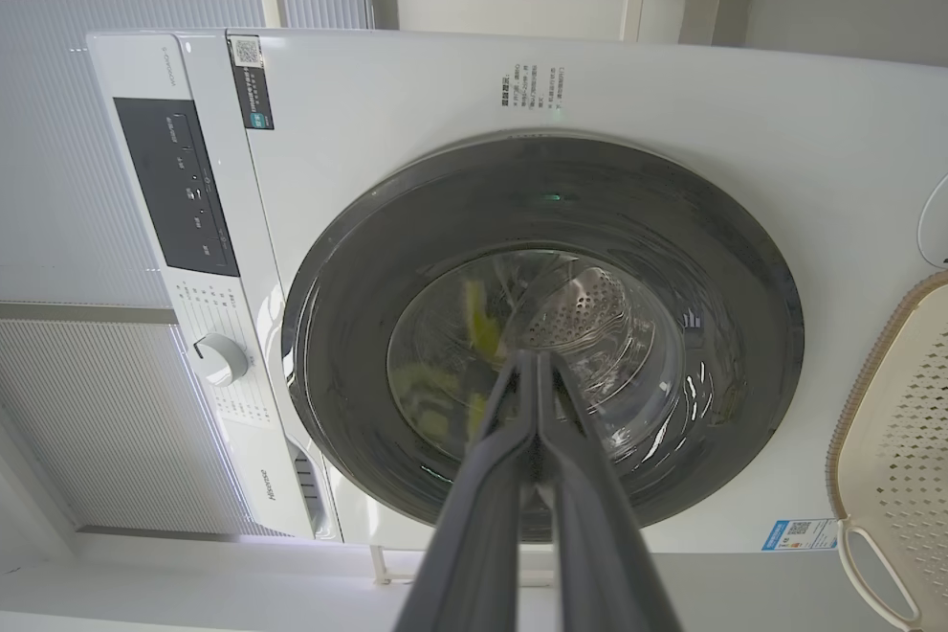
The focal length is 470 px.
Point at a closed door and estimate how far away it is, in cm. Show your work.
Location: (733, 259)
Edges: (279, 328), (803, 328)
Apparent span = 803 - 279 = 524 px
True span ~ 44.8 cm
Depth = focal length * true span / apparent span = 470 * 44.8 / 524 = 40.2 cm
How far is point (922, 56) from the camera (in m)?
0.550
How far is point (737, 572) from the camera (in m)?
0.968
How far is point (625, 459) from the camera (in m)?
0.534
